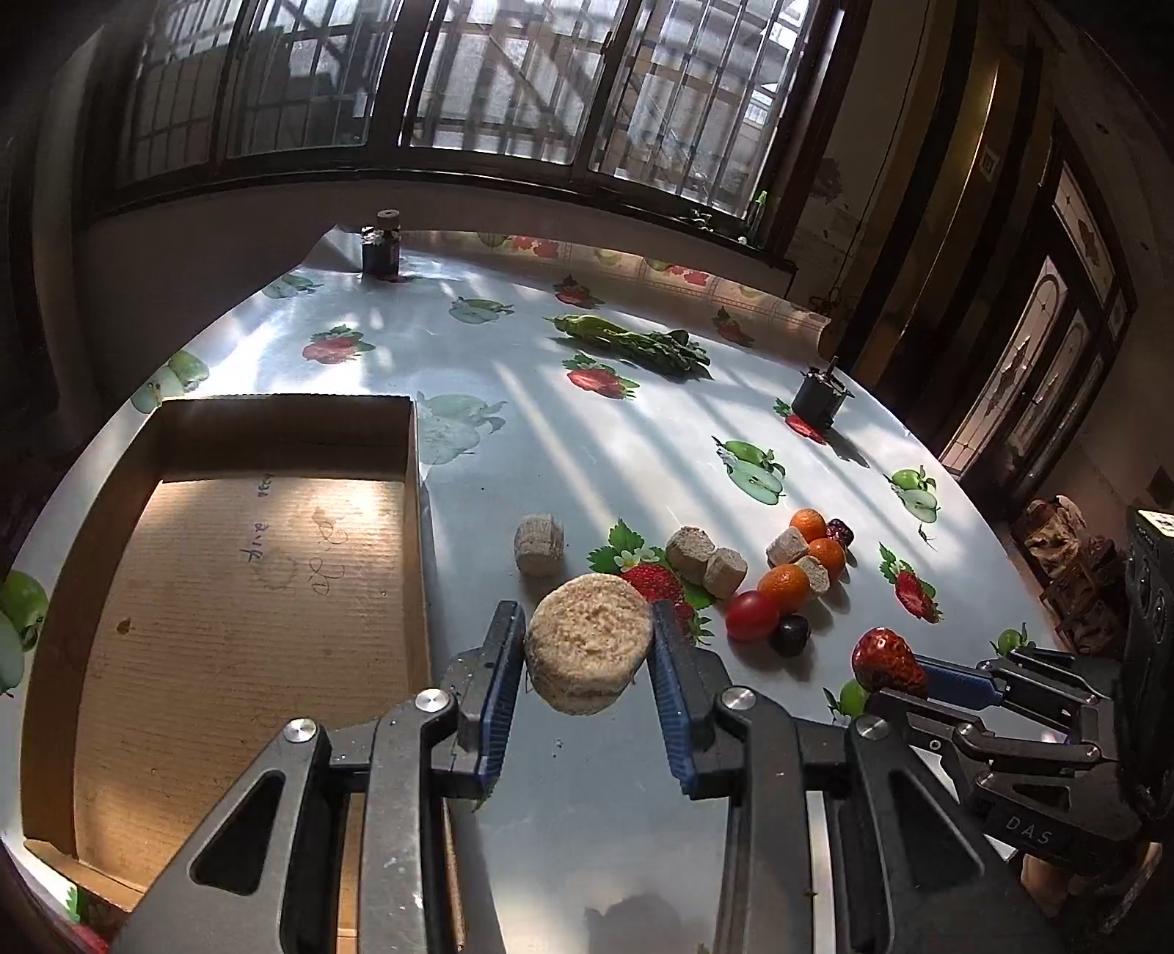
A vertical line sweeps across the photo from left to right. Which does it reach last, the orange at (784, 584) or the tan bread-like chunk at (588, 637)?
The orange.
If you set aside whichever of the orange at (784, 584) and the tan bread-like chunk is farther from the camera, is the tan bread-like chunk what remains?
Yes.
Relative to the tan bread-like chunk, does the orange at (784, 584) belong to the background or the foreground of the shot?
The background.
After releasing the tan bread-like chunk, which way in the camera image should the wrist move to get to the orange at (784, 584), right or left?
Right.
